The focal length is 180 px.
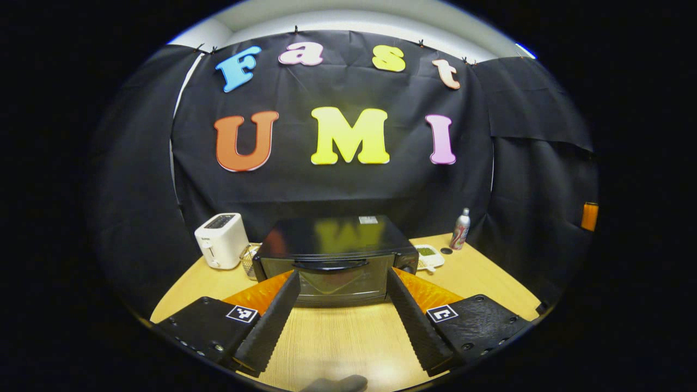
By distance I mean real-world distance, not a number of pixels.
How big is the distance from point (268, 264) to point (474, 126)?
1.090m

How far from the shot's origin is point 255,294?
3.52 inches

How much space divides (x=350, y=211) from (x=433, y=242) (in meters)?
0.366

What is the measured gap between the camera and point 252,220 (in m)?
0.656

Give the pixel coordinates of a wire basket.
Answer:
(249, 260)

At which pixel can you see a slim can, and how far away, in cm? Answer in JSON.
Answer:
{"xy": [460, 235], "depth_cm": 51.7}

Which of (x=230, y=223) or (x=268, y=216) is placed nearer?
(x=230, y=223)

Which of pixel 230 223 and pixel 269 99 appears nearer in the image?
pixel 230 223

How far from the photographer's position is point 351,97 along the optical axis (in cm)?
62.8

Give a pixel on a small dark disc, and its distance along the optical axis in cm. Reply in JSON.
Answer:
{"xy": [445, 251], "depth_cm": 53.5}

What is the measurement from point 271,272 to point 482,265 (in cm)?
62.0

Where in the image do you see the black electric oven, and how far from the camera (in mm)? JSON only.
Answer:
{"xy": [333, 256], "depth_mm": 281}

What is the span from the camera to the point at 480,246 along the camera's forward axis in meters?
0.803

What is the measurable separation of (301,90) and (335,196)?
54.6cm

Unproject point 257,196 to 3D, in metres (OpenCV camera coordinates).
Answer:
(-0.363, -0.015, 0.640)

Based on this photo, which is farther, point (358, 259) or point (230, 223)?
point (230, 223)

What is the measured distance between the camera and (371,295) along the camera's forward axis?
315mm

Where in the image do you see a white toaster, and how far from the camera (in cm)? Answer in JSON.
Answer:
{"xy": [220, 247], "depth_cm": 39.3}

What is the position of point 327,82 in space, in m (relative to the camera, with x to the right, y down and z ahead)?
(-0.087, -0.582, 0.591)

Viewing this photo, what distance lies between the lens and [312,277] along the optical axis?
28.5cm

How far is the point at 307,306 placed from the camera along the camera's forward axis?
328 mm

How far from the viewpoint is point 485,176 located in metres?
0.745
